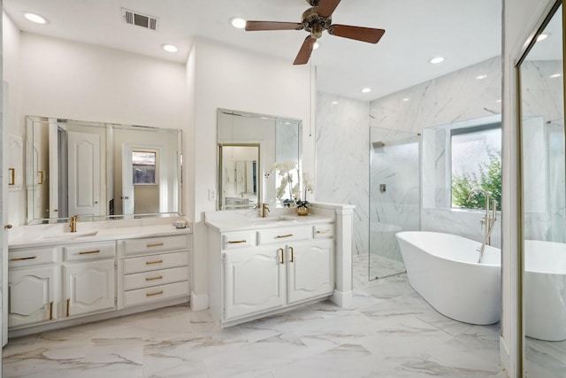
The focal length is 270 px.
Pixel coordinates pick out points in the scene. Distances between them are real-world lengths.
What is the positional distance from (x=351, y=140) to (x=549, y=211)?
3.36 meters

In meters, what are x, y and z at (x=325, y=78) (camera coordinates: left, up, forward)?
(-0.59, 1.52, 3.70)

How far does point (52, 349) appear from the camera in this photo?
2.05 meters

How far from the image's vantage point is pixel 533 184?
1.48 metres

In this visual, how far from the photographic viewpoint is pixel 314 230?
2695 mm

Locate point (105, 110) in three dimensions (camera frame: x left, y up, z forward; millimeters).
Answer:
(1856, 824, 2812)

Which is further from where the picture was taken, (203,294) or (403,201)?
(403,201)

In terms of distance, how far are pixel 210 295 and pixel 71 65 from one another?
266 cm

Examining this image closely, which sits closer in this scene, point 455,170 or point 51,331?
point 51,331

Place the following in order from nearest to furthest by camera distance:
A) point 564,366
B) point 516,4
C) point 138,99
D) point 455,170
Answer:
point 564,366 < point 516,4 < point 138,99 < point 455,170

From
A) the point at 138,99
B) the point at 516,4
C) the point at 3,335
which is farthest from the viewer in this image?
the point at 138,99

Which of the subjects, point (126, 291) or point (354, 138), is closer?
point (126, 291)

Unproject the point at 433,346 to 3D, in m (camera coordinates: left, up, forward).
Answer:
(-1.17, -1.22, 2.08)

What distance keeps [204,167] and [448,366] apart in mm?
2566

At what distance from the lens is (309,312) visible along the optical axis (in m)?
2.65

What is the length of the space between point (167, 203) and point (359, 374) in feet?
8.12

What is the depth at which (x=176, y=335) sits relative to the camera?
2232 mm

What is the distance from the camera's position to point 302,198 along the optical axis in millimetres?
3299

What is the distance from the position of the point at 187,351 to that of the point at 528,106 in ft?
9.07

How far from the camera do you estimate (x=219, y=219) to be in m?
2.79

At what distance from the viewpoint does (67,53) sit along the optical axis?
2.66 metres

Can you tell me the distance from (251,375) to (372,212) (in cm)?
254

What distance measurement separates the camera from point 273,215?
10.3 feet
